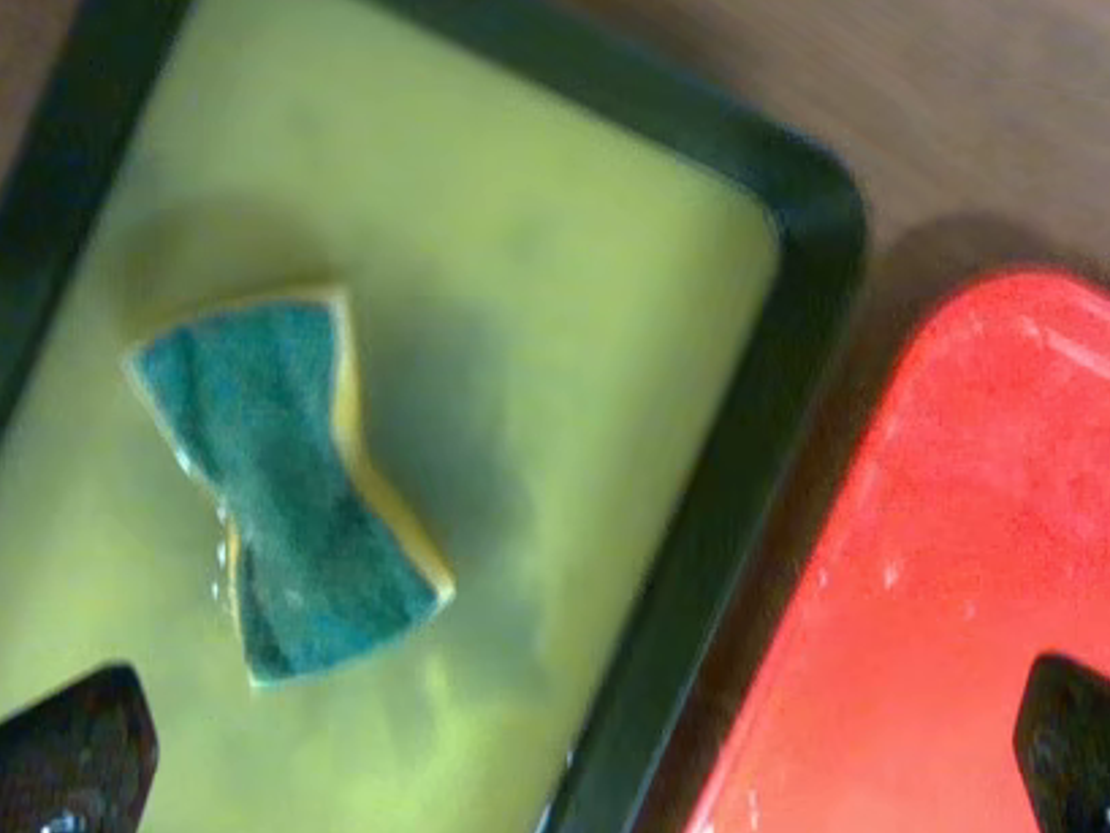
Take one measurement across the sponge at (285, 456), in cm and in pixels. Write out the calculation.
Physical span ≈ 8.9 cm
Opposite edges: (225, 307), (364, 652)
Apparent span = √((364 − 225)² + (652 − 307)²) = 372 px
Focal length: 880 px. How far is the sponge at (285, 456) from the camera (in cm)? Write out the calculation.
Depth = focal length × physical span / apparent span = 880 × 8.9 / 372 = 21.1 cm
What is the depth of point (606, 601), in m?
0.258
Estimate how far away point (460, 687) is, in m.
0.251
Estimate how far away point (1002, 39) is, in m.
0.276
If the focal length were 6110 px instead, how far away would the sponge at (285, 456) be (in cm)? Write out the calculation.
Depth = focal length × physical span / apparent span = 6110 × 8.9 / 372 = 146.2 cm
